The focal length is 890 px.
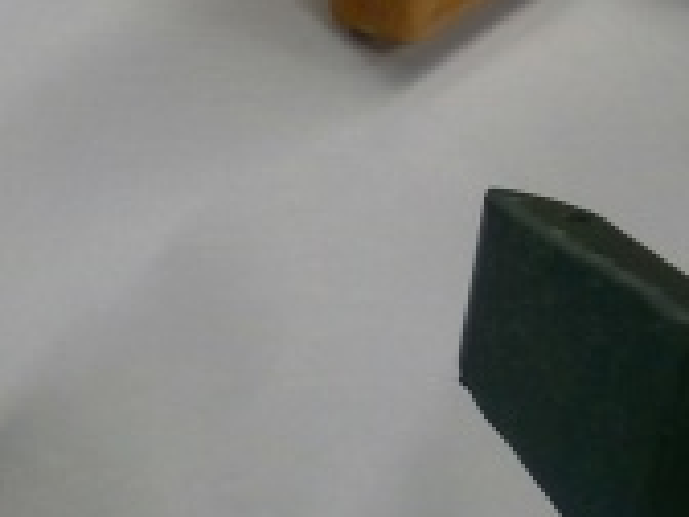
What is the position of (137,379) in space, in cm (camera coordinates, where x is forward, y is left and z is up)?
(13.5, 3.2, -1.9)

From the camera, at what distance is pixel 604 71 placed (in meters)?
0.222

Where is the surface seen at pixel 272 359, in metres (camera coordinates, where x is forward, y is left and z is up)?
(0.147, 0.012, -0.016)

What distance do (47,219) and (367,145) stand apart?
2.65 inches

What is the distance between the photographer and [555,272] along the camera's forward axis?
0.096m

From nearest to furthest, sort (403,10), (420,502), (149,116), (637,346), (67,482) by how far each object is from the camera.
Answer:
(637,346)
(67,482)
(420,502)
(149,116)
(403,10)

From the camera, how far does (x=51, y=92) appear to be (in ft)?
0.524

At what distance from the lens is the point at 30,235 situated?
14.1 cm

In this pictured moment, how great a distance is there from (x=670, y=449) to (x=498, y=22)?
0.154 meters

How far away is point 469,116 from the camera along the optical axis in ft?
0.646

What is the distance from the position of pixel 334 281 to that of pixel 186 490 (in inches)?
1.91

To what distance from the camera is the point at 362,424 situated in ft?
0.480

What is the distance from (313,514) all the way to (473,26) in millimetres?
126

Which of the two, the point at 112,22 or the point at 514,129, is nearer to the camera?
the point at 112,22

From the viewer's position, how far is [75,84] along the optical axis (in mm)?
163

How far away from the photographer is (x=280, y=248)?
160 mm

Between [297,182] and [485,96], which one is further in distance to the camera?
[485,96]

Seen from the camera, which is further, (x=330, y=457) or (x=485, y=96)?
(x=485, y=96)

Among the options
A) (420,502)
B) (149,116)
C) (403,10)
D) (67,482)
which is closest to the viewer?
(67,482)

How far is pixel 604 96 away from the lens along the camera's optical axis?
8.54 inches

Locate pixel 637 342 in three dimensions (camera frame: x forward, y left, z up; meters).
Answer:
(0.085, -0.025, -0.007)

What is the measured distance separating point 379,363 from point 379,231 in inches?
1.09

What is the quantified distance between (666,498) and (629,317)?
0.016m
